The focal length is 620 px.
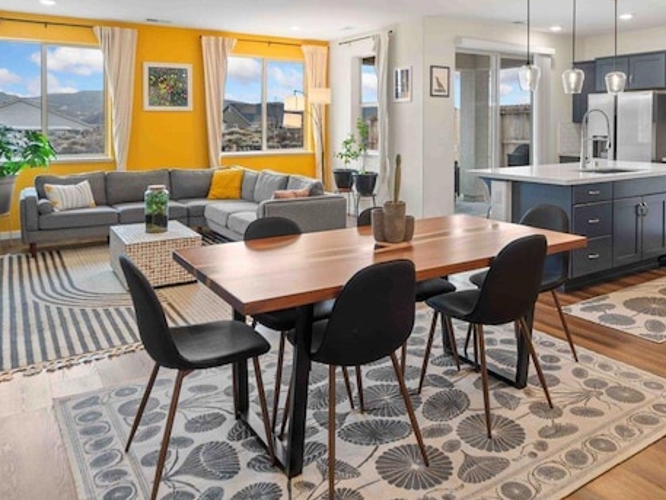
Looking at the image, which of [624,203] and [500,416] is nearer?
[500,416]

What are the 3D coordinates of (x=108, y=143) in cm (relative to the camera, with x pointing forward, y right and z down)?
(809, -290, -138)

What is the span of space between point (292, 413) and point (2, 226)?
6421mm

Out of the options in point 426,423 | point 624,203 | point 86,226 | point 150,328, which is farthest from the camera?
point 86,226

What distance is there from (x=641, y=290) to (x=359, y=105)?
17.2ft

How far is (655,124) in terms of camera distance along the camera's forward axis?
302 inches

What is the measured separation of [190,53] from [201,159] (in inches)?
56.5

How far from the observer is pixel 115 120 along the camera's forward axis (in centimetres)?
787

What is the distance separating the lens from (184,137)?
27.8 feet

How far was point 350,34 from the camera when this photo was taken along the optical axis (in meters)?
8.81

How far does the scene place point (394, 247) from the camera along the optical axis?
9.46 ft

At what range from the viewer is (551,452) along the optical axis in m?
2.50

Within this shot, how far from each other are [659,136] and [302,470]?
7.24 meters

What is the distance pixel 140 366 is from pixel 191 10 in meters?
5.04

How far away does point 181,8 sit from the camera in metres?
7.03

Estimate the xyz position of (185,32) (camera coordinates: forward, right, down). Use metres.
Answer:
(8.30, -1.97, -2.92)

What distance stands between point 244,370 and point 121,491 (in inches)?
26.7

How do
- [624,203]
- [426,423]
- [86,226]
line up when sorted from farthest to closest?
1. [86,226]
2. [624,203]
3. [426,423]

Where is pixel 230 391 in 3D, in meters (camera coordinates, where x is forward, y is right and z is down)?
(3.18, -0.51, 0.71)

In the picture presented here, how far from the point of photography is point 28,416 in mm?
2985

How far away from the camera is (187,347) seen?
2.44 m

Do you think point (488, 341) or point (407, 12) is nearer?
point (488, 341)
